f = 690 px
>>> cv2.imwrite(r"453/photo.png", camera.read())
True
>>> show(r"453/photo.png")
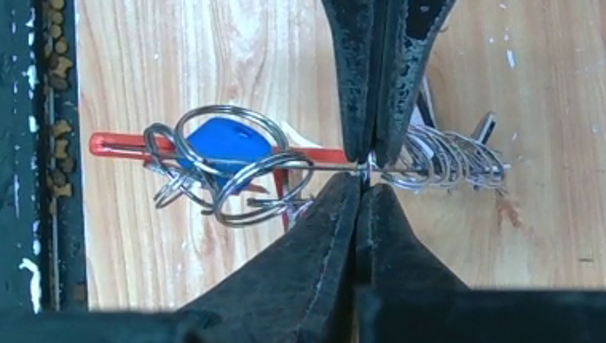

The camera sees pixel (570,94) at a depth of 324 mm.
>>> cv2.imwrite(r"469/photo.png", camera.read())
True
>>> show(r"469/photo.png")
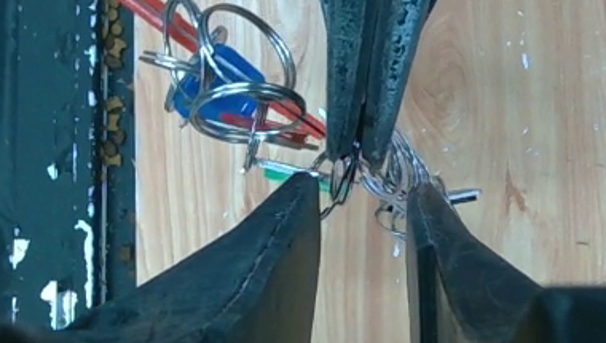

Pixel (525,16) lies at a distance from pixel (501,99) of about 48 mm.
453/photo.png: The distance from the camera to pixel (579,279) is 327 mm.
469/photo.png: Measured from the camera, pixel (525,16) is 362 mm away.
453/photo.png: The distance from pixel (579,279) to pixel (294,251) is 264 mm.
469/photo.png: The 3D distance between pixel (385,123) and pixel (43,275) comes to 300 mm.
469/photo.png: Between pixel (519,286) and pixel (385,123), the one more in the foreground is pixel (519,286).
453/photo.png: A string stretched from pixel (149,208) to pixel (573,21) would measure 227 mm.
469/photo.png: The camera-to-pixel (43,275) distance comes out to 381 mm.
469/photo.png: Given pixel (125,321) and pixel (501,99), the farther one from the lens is pixel (501,99).
